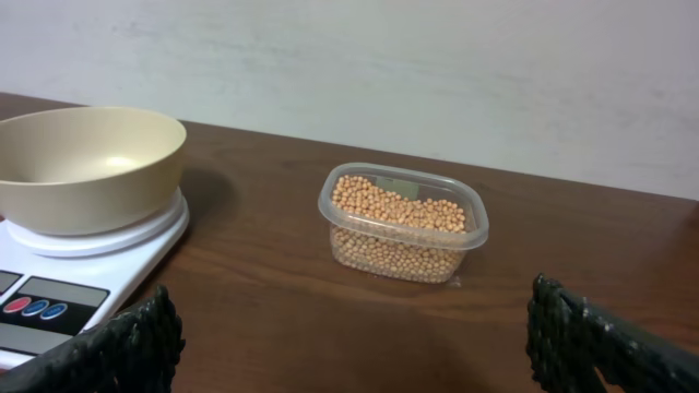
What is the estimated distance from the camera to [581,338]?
7.1 centimetres

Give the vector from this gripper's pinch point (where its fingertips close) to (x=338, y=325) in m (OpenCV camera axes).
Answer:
(-0.007, 0.074, 0.198)

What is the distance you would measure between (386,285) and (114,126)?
1.083ft

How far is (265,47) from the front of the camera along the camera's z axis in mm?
557

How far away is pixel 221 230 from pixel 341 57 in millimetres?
331

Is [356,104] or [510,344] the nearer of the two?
[510,344]

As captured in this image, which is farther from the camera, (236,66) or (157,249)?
(236,66)

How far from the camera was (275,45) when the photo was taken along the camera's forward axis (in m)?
0.553

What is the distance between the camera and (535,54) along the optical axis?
0.527 m

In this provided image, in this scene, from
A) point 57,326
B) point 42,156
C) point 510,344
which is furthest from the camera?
point 42,156

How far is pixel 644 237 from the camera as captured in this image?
474mm

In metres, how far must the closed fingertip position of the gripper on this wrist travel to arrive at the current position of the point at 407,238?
0.210

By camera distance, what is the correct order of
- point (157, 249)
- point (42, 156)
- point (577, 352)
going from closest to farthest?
point (577, 352)
point (157, 249)
point (42, 156)

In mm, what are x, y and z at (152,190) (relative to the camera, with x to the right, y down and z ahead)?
(-164, -4, 299)

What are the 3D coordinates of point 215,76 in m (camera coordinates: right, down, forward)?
(-0.217, -0.196, 0.587)

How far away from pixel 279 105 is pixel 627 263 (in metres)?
0.538

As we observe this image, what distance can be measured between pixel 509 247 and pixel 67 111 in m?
0.503

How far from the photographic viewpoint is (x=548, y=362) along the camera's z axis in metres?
0.080

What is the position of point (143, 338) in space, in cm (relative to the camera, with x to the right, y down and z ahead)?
(-4.7, 3.4, 8.2)

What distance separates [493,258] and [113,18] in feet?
2.169

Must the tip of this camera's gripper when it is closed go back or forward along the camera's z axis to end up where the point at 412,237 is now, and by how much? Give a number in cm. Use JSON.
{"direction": "forward", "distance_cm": 20.2}

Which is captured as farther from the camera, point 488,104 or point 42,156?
point 488,104

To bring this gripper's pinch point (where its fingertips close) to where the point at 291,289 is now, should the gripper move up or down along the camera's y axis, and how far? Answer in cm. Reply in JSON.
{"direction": "down", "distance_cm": 5.2}

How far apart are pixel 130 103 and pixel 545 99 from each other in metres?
0.703

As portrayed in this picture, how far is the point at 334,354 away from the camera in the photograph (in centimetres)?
27.0

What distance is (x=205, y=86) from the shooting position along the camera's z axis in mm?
598

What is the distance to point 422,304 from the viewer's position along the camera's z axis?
12.74 inches
